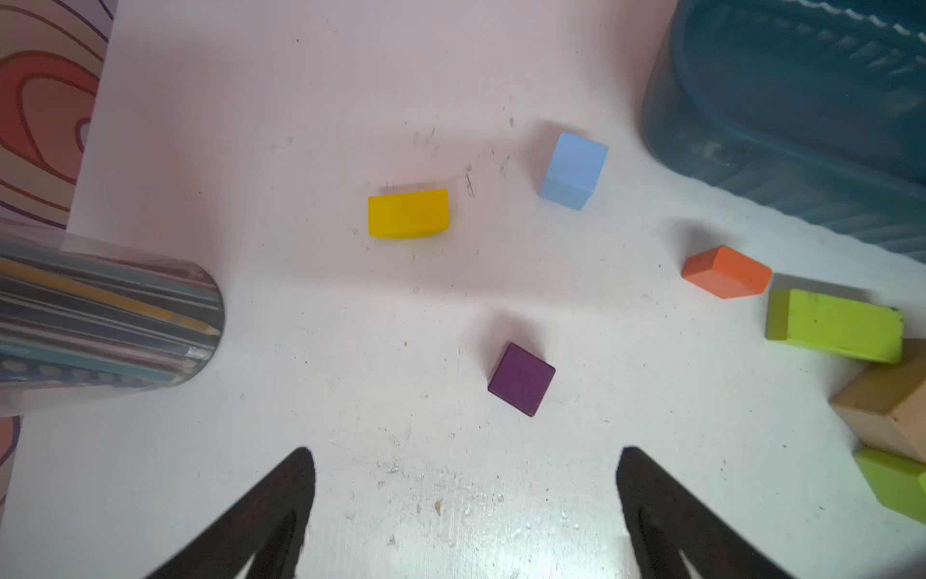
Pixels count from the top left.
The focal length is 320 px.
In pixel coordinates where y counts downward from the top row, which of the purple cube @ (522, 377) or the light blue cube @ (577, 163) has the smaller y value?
The light blue cube.

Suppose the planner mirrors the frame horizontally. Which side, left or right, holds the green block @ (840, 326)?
Left.

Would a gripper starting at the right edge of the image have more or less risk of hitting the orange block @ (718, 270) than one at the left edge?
More.

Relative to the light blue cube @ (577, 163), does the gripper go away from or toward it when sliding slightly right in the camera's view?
Toward.

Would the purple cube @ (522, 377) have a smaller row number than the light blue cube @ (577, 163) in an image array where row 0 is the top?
No.

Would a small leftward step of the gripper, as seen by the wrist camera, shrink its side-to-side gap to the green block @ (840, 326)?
No.

